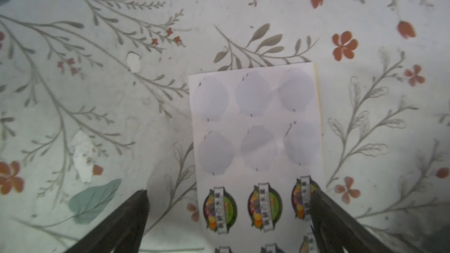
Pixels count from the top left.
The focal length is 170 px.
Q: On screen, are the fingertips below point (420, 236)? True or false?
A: False.
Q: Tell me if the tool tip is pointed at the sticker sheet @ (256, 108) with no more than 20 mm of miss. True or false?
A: False.
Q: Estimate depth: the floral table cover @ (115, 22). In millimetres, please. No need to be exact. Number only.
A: 97
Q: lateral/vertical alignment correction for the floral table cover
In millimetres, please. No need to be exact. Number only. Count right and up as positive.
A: [-67, 82]
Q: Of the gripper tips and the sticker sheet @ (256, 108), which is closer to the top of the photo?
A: The sticker sheet @ (256, 108).
